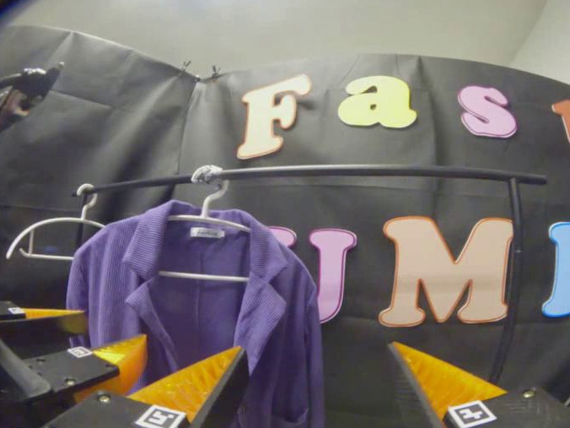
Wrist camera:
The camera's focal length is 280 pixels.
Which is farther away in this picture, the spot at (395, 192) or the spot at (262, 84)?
spot at (262, 84)
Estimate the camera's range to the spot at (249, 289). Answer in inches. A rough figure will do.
15
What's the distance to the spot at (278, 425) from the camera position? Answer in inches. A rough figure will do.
15
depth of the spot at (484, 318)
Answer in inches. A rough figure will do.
19
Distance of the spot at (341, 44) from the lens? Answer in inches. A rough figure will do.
35
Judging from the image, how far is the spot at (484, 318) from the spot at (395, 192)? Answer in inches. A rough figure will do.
18
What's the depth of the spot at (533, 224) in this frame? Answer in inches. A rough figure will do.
19
